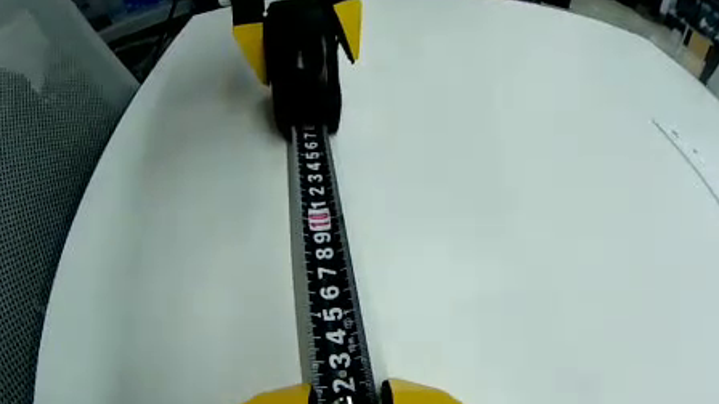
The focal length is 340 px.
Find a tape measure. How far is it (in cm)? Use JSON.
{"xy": [326, 292], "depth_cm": 14.3}
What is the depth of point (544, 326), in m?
0.143
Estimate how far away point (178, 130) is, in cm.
24.2
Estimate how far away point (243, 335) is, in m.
0.143
